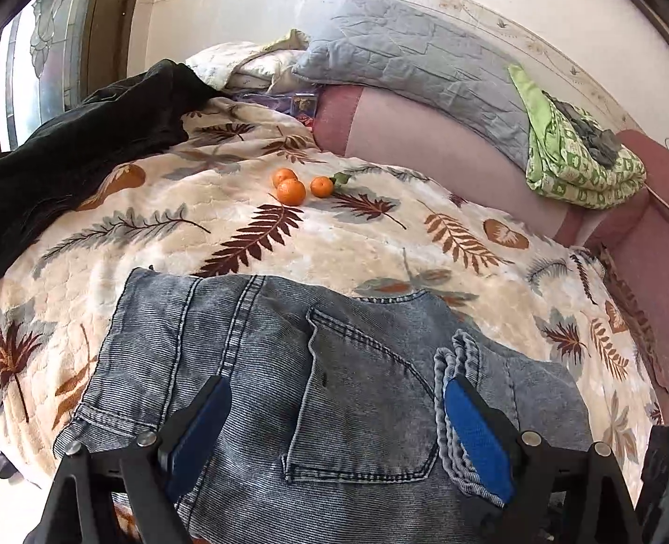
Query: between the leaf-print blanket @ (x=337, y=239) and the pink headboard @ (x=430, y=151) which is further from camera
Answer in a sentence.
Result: In terms of distance to the camera, between the leaf-print blanket @ (x=337, y=239) and the pink headboard @ (x=430, y=151) the larger belongs to the pink headboard.
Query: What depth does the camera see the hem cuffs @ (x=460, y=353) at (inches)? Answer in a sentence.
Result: In camera coordinates, the hem cuffs @ (x=460, y=353) has a depth of 8.9 in.
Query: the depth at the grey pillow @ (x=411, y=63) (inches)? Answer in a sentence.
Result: The grey pillow @ (x=411, y=63) lies at roughly 19.6 in from the camera.
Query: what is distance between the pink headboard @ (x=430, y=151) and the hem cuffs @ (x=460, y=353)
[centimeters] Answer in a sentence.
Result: distance from the pink headboard @ (x=430, y=151) to the hem cuffs @ (x=460, y=353) is roughly 52.7 cm
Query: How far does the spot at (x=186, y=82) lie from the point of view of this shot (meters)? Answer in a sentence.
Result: In this image, the depth of the spot at (x=186, y=82) is roughly 0.493 m.
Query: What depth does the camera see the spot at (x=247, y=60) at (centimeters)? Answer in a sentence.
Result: The spot at (x=247, y=60) lies at roughly 53.5 cm from the camera.
